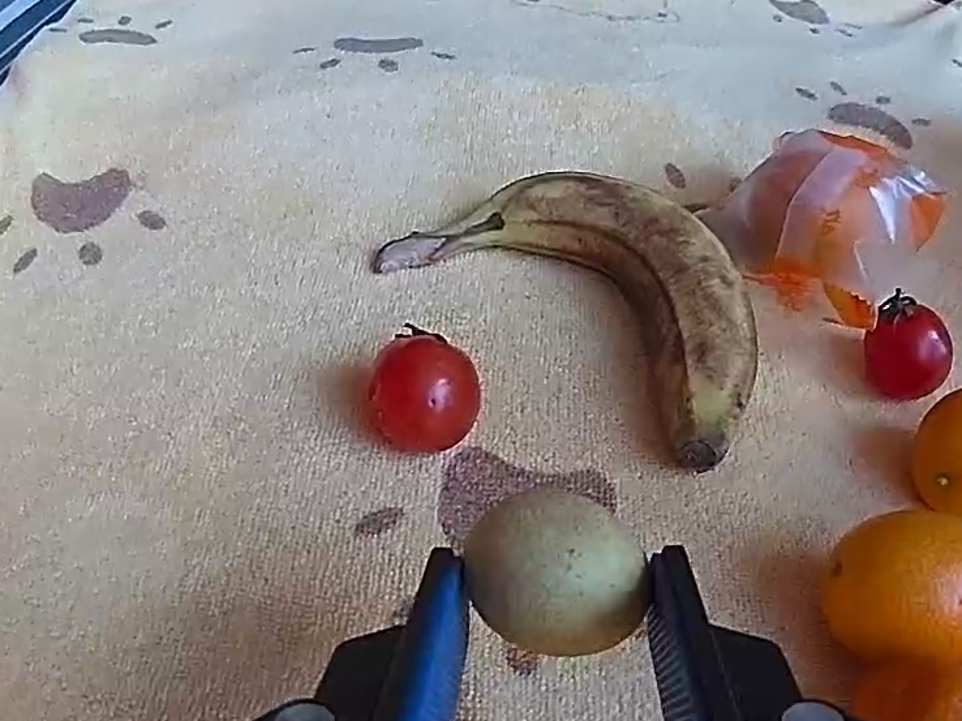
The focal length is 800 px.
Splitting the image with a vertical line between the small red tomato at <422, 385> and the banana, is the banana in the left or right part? right
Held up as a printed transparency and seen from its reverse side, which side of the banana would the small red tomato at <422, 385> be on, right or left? right
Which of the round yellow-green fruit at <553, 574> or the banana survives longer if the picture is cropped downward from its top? the round yellow-green fruit
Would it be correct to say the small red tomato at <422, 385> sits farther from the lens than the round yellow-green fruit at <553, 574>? yes
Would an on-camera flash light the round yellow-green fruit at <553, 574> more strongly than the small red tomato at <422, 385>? yes
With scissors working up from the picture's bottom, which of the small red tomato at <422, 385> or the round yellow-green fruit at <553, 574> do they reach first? the round yellow-green fruit
